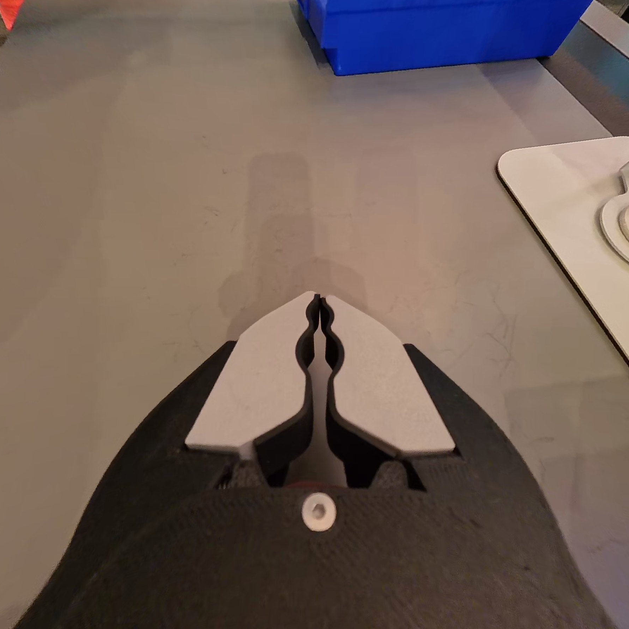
### Which of the grey table near x=145, y=194 and the spot at pixel x=30, y=63 is the camera farther from?
spot at pixel x=30, y=63

### Checking: how far is the spot at pixel x=565, y=494 from my camera right now, in cm? Leave out the unit.
14.2

### What depth does the camera see the spot at pixel x=628, y=525 at, in cm? Leave out the unit.
13.7

### Need depth of the spot at pixel x=375, y=114 from the camera. Use cm. Leave out the unit.
27.2

### How far is the spot at pixel x=159, y=385 from me, looking through this camera, in cm? Leave out the unit.
16.0

